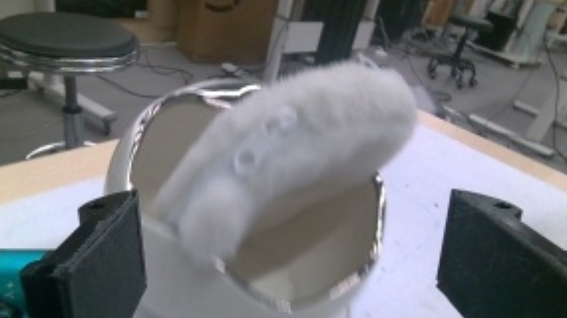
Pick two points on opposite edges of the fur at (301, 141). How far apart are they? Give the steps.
True size ≈ 10.7 cm
Edges: (161, 220), (404, 84)
Size in pixels = √((404 - 161)² + (220 - 84)²) = 278 px
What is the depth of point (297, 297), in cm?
24.6
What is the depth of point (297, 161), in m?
0.14
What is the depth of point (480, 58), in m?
3.89
